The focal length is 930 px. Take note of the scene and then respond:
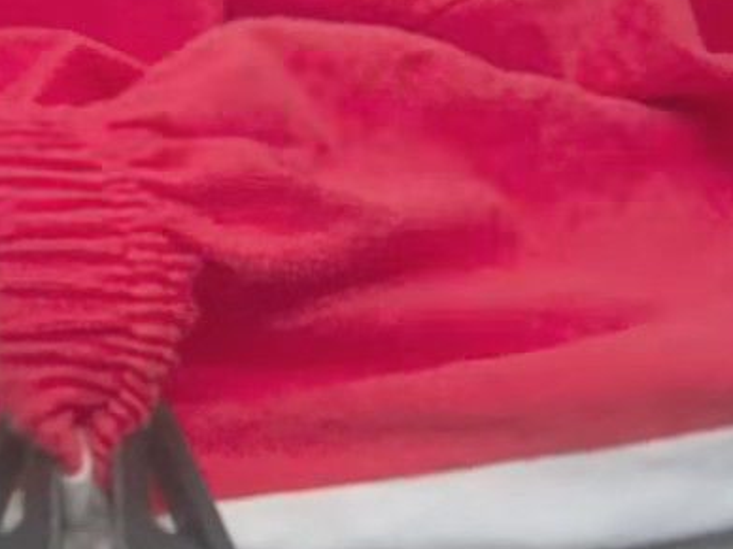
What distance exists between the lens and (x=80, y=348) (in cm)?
9.7

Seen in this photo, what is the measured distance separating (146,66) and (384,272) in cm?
5.6

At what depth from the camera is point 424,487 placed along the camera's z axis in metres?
0.14

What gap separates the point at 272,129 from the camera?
0.474ft

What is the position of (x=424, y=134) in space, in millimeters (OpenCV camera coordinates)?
(9, -24, 169)

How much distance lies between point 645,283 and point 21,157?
0.372 feet

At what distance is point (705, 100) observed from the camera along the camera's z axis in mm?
217

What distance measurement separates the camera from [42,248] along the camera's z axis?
0.10 m

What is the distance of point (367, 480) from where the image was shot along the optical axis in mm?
135

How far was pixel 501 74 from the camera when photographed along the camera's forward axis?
0.18 metres

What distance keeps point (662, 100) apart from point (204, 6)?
9.7cm

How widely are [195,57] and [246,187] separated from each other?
2.8 cm

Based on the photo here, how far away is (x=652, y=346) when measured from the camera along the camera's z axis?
0.532ft

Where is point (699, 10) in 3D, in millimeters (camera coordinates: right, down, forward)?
(70, -57, 234)

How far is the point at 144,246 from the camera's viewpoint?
0.11 meters

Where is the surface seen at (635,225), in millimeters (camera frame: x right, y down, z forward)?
(48, -8, 192)

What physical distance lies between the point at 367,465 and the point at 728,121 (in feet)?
0.41
